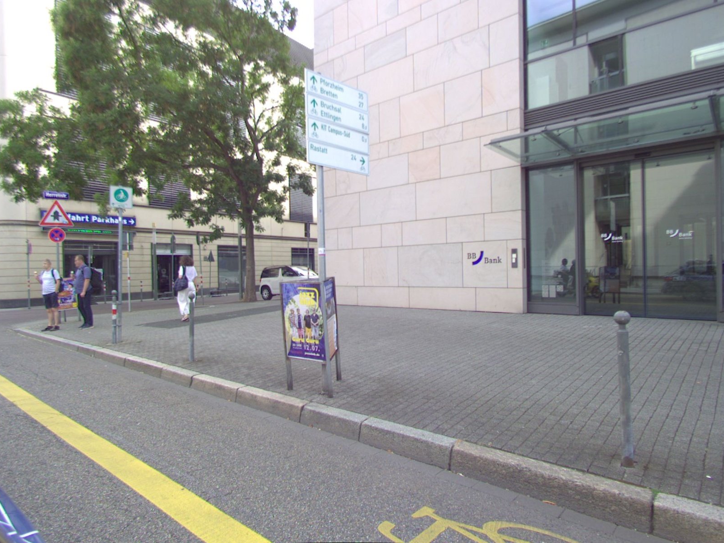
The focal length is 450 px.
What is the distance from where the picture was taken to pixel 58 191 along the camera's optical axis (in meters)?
14.2

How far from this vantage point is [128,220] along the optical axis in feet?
87.3

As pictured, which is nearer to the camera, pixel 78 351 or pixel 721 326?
pixel 721 326

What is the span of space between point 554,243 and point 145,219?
82.2 ft

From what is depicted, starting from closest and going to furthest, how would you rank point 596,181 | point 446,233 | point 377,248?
point 446,233 < point 377,248 < point 596,181

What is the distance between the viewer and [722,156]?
834cm

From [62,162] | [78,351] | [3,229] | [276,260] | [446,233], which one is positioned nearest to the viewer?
[78,351]

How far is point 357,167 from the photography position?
5387mm

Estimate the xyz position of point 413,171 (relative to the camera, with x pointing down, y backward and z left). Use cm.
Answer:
(-263, -1230, -139)

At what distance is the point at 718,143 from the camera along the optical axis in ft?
27.9

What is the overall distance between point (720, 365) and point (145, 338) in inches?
377

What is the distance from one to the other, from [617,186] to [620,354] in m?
13.7

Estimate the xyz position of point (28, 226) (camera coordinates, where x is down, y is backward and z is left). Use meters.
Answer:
(-2.21, -22.55, 16.99)

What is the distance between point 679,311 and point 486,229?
4.18 meters

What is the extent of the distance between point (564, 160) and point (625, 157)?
1158 millimetres

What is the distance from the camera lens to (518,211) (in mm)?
10541

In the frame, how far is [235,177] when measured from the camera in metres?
18.7

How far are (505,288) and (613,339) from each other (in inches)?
145

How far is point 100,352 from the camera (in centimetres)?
826

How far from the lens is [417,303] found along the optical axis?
1238 centimetres

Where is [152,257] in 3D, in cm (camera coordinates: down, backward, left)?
(-85, -2817, 1322)

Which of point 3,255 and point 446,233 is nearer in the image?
point 446,233

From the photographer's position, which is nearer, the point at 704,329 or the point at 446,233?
the point at 704,329
